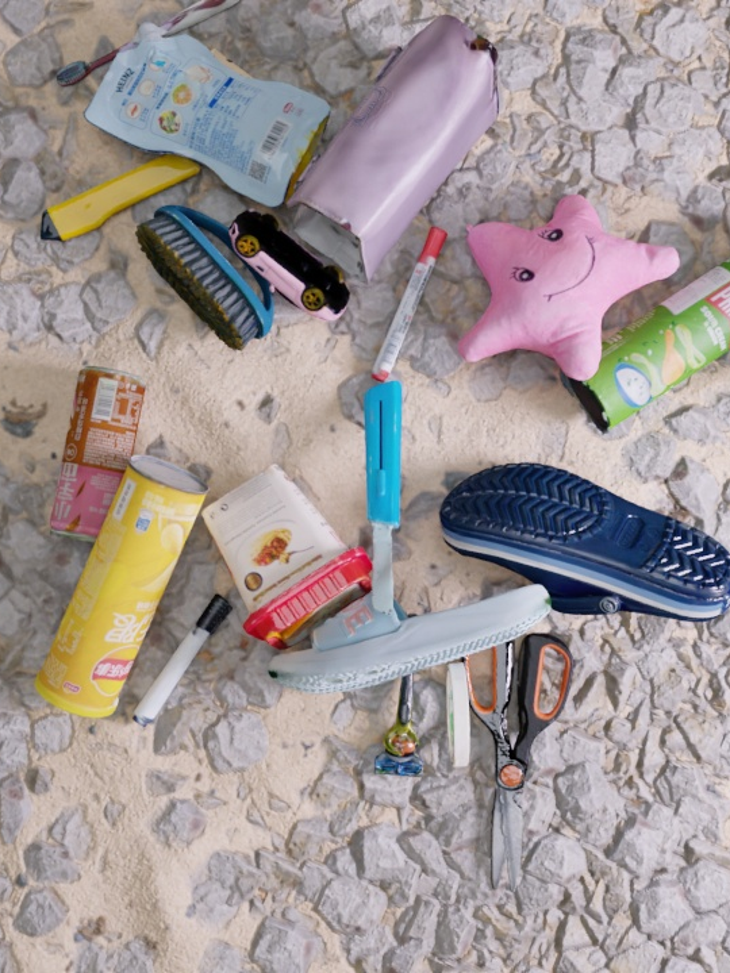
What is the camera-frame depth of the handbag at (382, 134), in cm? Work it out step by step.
Opposite edges: (483, 37), (317, 251)
Actual size parallel to the image plane ≈ 22.7 cm
Apparent size = √((483 - 317)² + (251 - 37)²) = 271 px
Focal length ≈ 1240 px
Depth = focal length · actual size / apparent size = 1240 · 22.7 / 271 = 103.9 cm
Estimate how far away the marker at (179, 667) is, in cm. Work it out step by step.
Opposite edges: (225, 598), (138, 725)
Actual size parallel to the image plane ≈ 13.3 cm
Apparent size = √((225 - 138)² + (725 - 598)²) = 154 px
Depth = focal length · actual size / apparent size = 1240 · 13.3 / 154 = 107.1 cm
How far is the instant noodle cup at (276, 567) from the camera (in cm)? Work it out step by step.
Opposite edges: (234, 489), (323, 619)
Actual size parallel to the image plane ≈ 13.3 cm
Apparent size = √((323 - 234)² + (619 - 489)²) = 158 px
Depth = focal length · actual size / apparent size = 1240 · 13.3 / 158 = 104.4 cm
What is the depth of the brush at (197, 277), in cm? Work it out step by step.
Opposite edges: (156, 210), (266, 335)
Actual size parallel to the image plane ≈ 14.4 cm
Apparent size = √((266 - 156)² + (335 - 210)²) = 167 px
Depth = focal length · actual size / apparent size = 1240 · 14.4 / 167 = 106.9 cm
